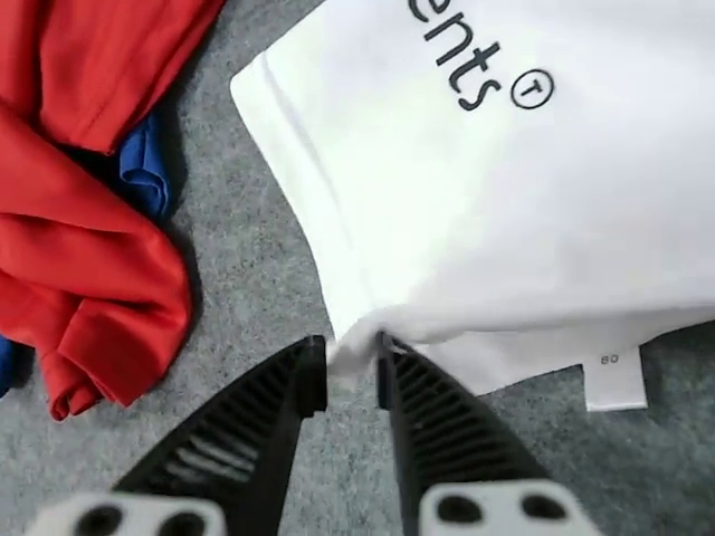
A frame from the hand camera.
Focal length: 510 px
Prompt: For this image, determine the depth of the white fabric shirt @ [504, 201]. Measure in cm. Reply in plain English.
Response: The picture puts the white fabric shirt @ [504, 201] at a depth of 15.1 cm.

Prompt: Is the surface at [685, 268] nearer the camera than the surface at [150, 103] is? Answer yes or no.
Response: yes

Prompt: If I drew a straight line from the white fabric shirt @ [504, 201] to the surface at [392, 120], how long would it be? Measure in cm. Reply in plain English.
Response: The distance from the white fabric shirt @ [504, 201] to the surface at [392, 120] is 4.5 cm.

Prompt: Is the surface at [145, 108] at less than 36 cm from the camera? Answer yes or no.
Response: yes

